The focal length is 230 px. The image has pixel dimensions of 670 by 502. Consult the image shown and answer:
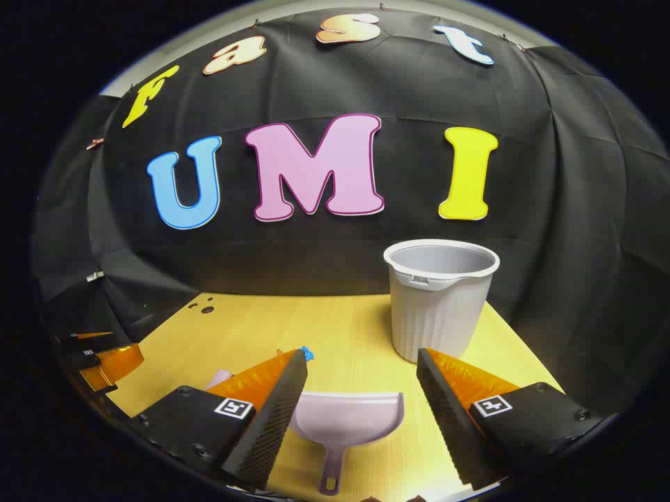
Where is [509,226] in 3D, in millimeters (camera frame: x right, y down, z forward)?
(531, -90, 532)

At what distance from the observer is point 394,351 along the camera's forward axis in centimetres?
44.3

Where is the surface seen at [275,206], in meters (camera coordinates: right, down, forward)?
(-0.165, -0.140, 0.589)

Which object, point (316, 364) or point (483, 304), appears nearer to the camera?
point (483, 304)

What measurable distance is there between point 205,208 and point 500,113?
92.6cm

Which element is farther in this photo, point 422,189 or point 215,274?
point 215,274

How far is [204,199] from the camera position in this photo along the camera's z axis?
1.919 feet

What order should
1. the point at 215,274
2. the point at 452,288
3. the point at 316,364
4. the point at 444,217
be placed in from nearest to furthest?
1. the point at 452,288
2. the point at 316,364
3. the point at 444,217
4. the point at 215,274

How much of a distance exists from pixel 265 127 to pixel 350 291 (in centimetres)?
60.6

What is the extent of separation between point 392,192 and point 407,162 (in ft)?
0.324

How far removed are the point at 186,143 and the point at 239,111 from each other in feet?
0.654

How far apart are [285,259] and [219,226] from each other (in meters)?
0.247

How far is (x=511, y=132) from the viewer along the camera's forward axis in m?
0.401

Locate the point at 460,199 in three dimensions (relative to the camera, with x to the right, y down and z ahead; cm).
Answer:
(33.4, -16.3, 52.1)

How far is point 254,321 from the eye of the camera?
2.064 ft

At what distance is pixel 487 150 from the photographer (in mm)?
443

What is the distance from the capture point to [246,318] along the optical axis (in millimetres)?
643

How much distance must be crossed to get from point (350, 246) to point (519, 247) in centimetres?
56.6

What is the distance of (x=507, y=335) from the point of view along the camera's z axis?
38.4cm

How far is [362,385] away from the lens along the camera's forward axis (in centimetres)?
36.0

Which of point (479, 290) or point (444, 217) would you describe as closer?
point (479, 290)

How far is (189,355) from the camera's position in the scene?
456mm

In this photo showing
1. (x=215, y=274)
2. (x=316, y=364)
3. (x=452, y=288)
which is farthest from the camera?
(x=215, y=274)
